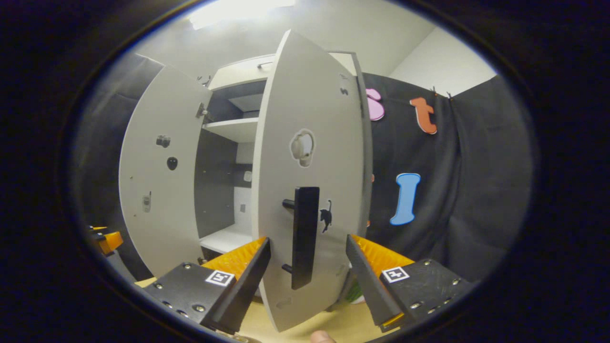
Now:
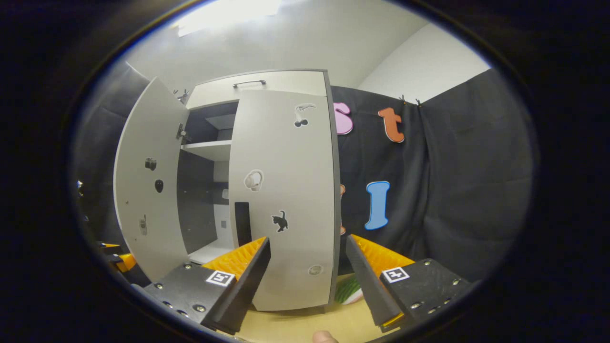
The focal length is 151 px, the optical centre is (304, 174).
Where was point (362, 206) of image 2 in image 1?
[390, 198]
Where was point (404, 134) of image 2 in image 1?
[436, 126]
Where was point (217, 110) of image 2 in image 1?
[241, 90]
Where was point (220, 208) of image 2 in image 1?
[241, 191]
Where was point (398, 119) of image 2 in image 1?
[430, 110]
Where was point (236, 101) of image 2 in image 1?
[263, 79]
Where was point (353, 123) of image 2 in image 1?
[384, 110]
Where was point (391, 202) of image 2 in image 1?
[419, 197]
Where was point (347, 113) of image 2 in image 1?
[378, 99]
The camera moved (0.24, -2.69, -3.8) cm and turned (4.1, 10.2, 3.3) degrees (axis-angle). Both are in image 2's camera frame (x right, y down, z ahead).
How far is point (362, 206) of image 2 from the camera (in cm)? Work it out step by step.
Match in image 1: (390, 198)
Lens distortion: too large to triangulate
Depth by eye ~ 78.7 cm
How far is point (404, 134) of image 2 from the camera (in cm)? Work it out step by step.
Match in image 1: (436, 126)
Lens distortion: too large to triangulate
Depth by eye ~ 80.1 cm
